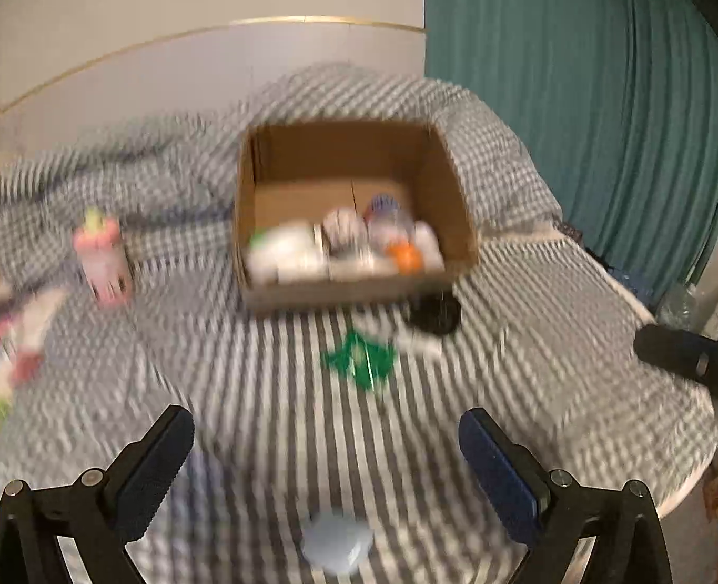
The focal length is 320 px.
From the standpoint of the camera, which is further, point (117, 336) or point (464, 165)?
point (464, 165)

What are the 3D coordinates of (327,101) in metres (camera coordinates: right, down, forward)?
(-0.043, -0.315, 0.469)

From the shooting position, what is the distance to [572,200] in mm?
1805

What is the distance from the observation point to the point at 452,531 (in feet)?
0.673

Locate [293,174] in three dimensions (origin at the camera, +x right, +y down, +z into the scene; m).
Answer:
(-0.099, -0.186, 0.479)

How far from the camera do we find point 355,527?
0.198 m

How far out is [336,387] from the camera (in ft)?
1.090

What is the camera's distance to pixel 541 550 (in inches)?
1.65

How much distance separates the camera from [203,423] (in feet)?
0.905

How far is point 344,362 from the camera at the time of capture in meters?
0.344

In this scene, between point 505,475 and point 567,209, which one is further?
point 567,209

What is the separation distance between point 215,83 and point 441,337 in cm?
129.8

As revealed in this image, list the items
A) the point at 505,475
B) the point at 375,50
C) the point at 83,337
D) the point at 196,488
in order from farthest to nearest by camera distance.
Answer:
the point at 375,50 → the point at 83,337 → the point at 196,488 → the point at 505,475

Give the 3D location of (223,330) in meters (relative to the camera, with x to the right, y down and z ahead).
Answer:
(-0.172, 0.048, 0.385)

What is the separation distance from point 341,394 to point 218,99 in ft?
4.268

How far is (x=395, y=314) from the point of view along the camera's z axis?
1.421 feet

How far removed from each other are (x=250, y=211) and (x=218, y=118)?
18.6 centimetres

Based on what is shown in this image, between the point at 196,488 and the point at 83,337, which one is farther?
the point at 83,337

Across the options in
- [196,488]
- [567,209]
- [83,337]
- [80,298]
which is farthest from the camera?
[567,209]

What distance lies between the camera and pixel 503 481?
0.071 meters

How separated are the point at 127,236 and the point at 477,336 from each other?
0.597 meters

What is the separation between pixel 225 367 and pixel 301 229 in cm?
17.6

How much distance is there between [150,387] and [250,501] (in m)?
0.183
